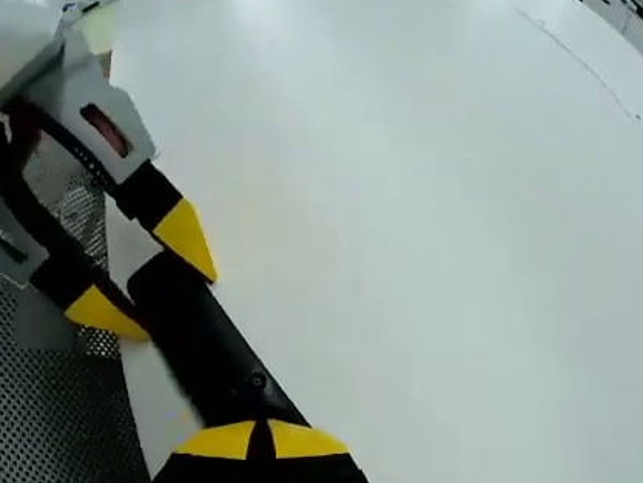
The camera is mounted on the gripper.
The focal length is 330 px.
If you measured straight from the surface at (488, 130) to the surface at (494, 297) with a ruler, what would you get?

about 0.126 metres

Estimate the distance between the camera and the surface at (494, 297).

about 0.157 metres

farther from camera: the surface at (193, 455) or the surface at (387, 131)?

the surface at (387, 131)

